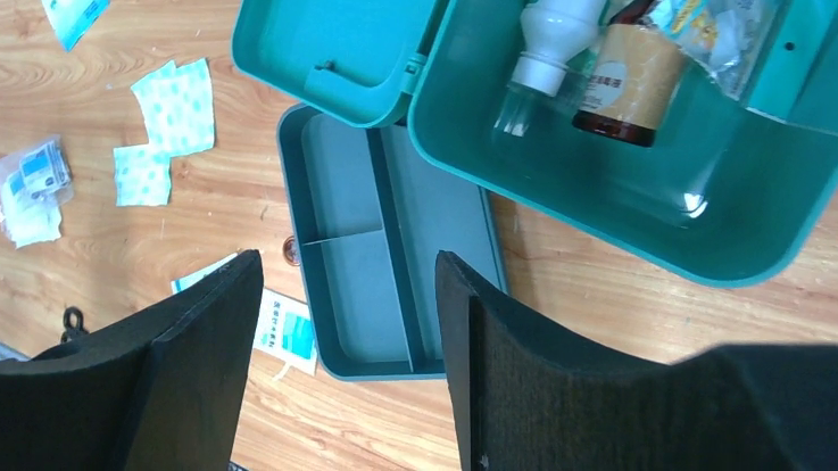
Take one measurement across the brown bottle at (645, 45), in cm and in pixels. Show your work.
True span ≈ 4.1 cm
Endpoints: (607, 31), (685, 60)
Apparent span = √((685 - 607)² + (60 - 31)²) = 83 px
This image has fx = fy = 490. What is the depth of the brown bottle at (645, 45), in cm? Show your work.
Depth = focal length × true span / apparent span = 490 × 4.1 / 83 = 24.2 cm
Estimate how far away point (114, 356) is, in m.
0.068
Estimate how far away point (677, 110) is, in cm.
28.1
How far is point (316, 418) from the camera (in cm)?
41.9
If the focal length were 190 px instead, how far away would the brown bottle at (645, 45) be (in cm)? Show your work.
Depth = focal length × true span / apparent span = 190 × 4.1 / 83 = 9.4 cm
